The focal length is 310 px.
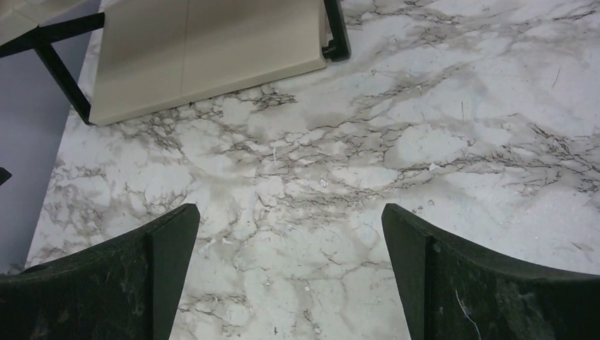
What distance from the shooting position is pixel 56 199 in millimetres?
611

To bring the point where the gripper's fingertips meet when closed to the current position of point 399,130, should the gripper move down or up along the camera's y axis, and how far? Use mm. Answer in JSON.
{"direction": "up", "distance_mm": 64}

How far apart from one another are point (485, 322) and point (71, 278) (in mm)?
92

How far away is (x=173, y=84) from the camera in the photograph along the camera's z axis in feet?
1.573

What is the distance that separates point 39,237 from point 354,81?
685mm

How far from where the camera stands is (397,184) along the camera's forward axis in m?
0.332

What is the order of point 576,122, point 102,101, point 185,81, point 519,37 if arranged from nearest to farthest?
point 576,122 < point 519,37 < point 185,81 < point 102,101

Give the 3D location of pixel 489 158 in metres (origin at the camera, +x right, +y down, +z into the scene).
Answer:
(0.183, -0.014, 0.298)

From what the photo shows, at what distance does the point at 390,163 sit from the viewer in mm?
339

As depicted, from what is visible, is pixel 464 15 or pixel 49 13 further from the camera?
pixel 464 15

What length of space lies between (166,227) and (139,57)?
0.529 meters

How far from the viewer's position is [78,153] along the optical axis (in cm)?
60.5

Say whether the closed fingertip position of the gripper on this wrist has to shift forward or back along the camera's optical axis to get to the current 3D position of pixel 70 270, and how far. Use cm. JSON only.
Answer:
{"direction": "back", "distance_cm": 7.8}

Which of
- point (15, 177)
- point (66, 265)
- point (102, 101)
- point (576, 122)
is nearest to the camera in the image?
point (66, 265)

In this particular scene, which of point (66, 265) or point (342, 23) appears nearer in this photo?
point (66, 265)

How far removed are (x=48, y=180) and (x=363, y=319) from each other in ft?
2.372

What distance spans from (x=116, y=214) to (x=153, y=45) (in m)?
0.296

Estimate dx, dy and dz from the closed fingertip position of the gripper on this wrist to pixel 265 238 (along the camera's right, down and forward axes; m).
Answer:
(-0.040, 0.066, 0.240)

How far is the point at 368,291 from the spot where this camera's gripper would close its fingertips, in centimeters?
22.0

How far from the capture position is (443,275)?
0.087m

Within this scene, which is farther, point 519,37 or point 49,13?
point 519,37

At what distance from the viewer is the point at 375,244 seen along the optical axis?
33.0cm

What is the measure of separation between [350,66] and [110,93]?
441 mm

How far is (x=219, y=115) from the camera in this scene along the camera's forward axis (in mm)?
461

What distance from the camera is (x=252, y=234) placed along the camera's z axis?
1.309ft

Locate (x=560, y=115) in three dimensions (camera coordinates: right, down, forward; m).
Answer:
(0.238, -0.052, 0.280)

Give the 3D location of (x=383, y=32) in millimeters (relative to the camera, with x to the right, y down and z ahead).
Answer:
(98, -169, 371)
